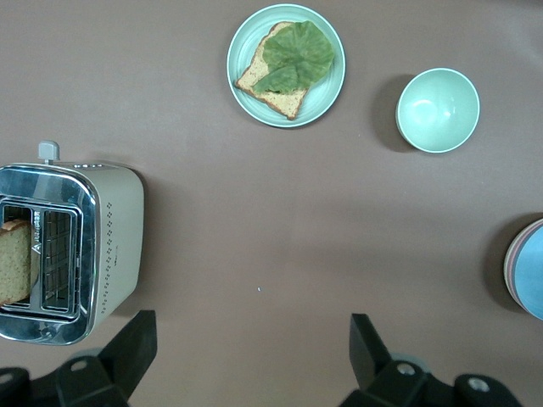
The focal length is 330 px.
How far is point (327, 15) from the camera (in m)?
0.558
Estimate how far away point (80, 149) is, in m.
0.588
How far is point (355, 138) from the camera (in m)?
0.589
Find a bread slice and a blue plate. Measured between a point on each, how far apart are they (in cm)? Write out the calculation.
Bread slice: pixel (15, 232), depth: about 42.5 cm
Blue plate: pixel (323, 93), depth: about 56.9 cm
Offset across the image: about 48.1 cm
Depth offset = 56.9 - 42.5 = 14.4 cm
Distance = sqrt(offset across the image^2 + depth offset^2) = sqrt(48.1^2 + 14.4^2) = 50.2 cm
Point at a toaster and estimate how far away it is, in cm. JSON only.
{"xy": [81, 207], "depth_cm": 42.5}
